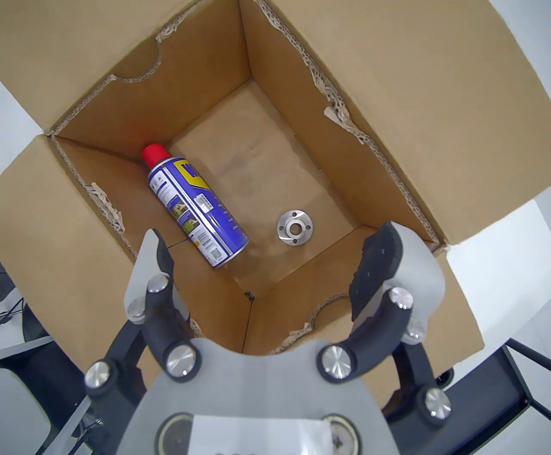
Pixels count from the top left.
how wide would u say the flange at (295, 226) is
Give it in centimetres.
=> 5.8
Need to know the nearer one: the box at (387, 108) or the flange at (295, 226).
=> box
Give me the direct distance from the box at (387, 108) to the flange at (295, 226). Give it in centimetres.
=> 20.5
